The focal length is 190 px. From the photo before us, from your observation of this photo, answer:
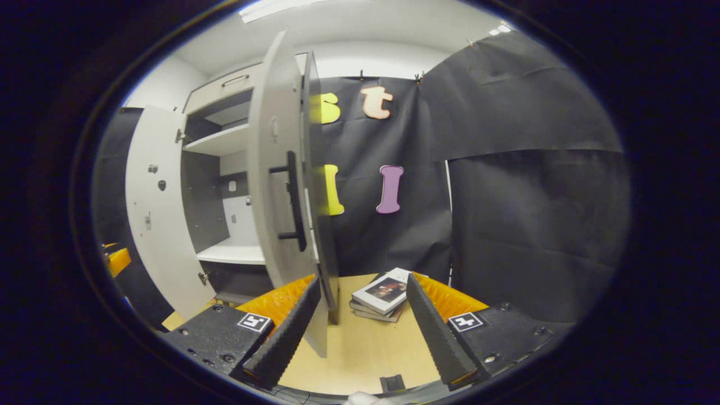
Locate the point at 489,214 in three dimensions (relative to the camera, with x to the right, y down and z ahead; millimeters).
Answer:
(550, 37, 627)

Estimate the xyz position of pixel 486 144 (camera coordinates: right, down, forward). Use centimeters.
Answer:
(51.1, -28.6, 55.9)

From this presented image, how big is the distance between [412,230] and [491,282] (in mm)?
580

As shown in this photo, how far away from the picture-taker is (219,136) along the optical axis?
0.408 metres

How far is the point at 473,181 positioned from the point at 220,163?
1.168m

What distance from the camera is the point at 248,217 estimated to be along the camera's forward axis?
27.14 inches

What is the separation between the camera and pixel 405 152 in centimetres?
96.8

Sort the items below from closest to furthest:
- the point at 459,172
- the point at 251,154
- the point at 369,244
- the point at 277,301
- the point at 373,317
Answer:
the point at 277,301 → the point at 251,154 → the point at 373,317 → the point at 459,172 → the point at 369,244

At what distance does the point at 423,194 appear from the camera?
101.1 cm

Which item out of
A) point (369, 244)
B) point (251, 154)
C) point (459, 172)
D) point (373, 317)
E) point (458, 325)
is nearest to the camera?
point (458, 325)

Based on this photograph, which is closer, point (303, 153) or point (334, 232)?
point (303, 153)

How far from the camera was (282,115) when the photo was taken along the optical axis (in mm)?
247

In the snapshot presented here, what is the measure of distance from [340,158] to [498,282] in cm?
105.4

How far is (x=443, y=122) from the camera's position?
2.633ft

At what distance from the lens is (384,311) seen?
476 mm

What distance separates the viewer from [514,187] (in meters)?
0.488

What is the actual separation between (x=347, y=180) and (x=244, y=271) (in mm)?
748

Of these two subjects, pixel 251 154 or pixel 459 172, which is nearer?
pixel 251 154

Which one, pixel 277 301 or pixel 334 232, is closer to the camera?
pixel 277 301

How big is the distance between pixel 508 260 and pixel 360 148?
0.951m

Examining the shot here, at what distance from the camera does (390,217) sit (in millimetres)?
1007

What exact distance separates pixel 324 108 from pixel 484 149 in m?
0.860

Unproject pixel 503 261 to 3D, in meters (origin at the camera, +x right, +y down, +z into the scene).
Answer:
(0.606, 0.265, 0.554)
